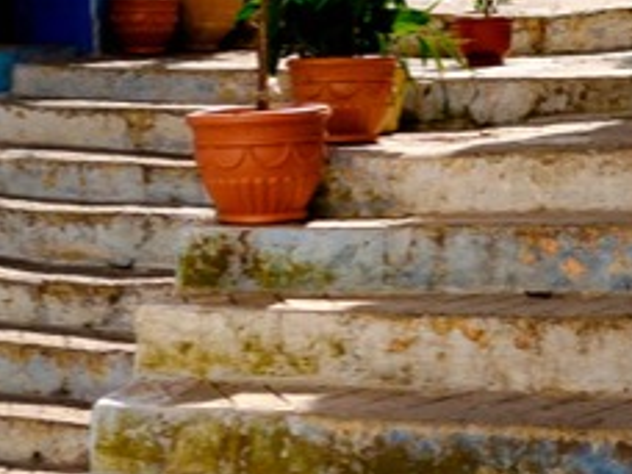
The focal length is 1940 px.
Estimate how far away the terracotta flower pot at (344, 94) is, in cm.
612.1
